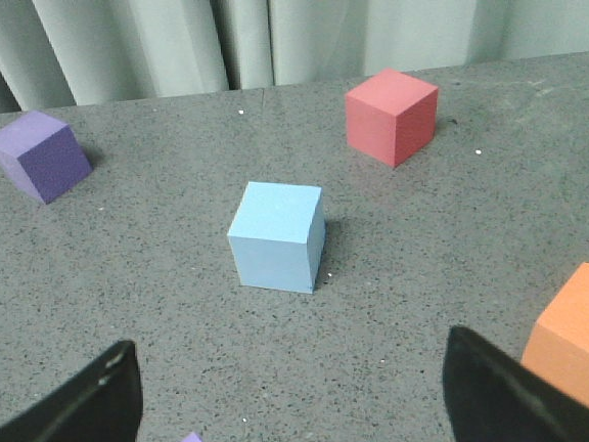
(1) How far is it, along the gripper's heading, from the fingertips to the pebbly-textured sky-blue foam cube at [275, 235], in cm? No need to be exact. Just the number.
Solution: 24
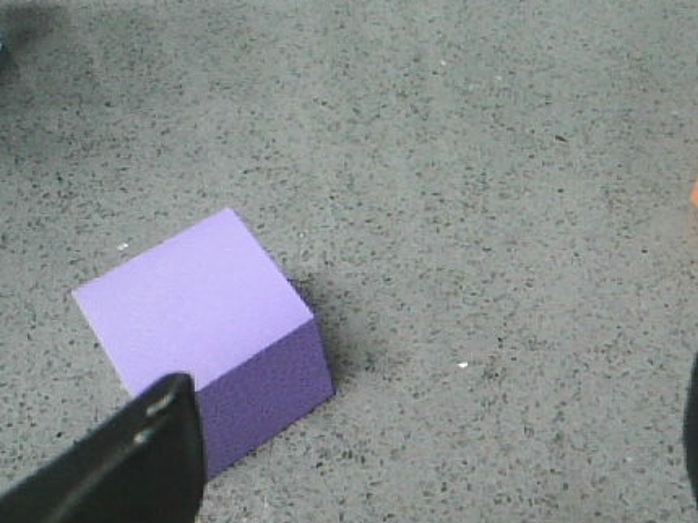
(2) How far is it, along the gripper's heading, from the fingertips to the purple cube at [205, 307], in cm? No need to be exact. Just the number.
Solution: 14
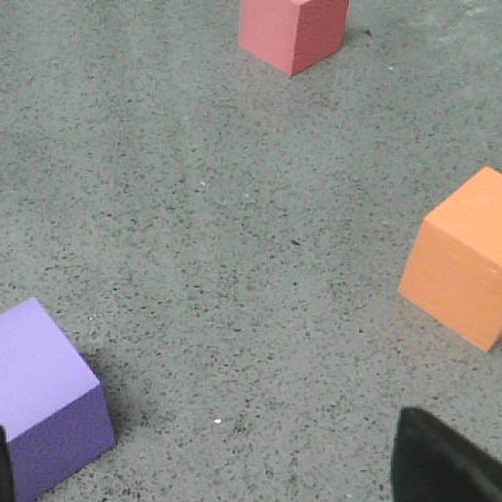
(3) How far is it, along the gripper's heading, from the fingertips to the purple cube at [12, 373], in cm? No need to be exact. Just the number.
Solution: 14
